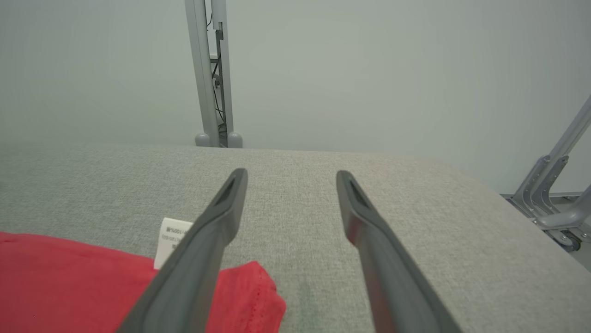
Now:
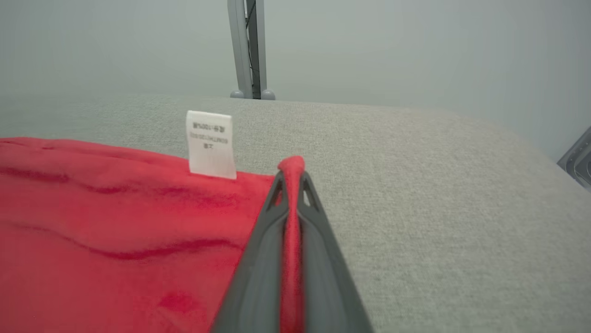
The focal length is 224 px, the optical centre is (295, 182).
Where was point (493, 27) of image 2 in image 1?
[443, 74]
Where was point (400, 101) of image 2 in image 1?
[364, 140]
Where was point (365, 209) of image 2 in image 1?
[322, 286]
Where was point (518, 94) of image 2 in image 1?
[471, 132]
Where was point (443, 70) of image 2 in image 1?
[401, 113]
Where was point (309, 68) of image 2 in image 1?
[275, 111]
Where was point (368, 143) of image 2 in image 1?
[328, 199]
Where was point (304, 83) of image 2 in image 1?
[271, 125]
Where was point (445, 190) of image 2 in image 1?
[408, 252]
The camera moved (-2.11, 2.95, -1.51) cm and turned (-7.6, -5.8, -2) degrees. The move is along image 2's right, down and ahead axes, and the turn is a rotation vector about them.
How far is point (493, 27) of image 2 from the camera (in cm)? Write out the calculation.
In image 1: (443, 74)
Lens distortion: too large to triangulate
Depth by eye ≈ 46.6 cm
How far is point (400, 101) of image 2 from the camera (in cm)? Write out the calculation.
In image 1: (364, 140)
Lens distortion: small
With the camera's turn undone = (364, 140) rotated by (7.6, 5.8, 2) degrees = (395, 109)
Shift in y = 109 - 101 = 8 px, too small to triangulate
Depth by eye ≈ 59.2 cm
